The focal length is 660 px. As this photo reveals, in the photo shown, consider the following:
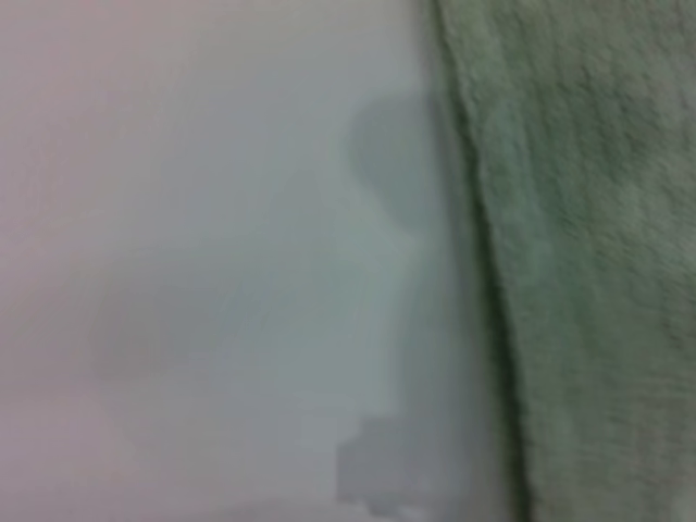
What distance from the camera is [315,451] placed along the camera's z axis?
24.1cm

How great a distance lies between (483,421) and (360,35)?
0.154 m

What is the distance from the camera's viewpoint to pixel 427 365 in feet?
0.785

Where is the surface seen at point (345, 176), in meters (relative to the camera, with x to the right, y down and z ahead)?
(0.002, -0.034, 0.254)

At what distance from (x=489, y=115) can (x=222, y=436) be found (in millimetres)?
156

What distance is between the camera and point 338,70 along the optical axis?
26.2cm

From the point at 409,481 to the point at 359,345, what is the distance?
0.166 ft

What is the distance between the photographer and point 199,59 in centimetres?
26.9

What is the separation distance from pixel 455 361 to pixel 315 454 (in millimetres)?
60

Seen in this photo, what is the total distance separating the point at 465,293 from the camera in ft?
0.790

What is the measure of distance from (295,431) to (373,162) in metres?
0.105

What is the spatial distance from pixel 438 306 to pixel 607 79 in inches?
4.12

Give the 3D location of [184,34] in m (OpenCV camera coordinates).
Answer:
(-0.063, -0.093, 0.270)

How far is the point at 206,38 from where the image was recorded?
0.886 ft

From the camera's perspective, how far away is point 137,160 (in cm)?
26.5

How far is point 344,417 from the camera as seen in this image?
9.49 inches

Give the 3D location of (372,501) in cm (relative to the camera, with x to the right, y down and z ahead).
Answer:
(1.1, 8.4, 23.5)

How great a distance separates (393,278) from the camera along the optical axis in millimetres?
245
